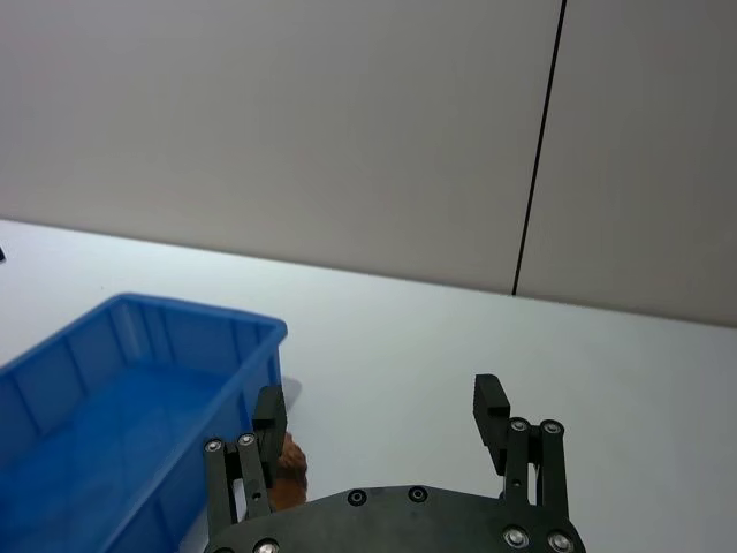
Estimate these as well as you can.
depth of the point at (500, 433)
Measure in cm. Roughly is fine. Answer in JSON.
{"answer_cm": 14}
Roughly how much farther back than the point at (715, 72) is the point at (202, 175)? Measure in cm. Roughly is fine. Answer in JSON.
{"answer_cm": 23}
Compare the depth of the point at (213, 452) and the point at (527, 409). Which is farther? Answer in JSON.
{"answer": "point at (527, 409)"}
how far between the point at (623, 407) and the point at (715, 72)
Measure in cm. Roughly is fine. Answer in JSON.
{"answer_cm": 31}
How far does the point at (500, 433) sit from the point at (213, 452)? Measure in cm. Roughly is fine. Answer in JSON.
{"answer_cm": 9}
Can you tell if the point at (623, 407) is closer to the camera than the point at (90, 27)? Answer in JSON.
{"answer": true}
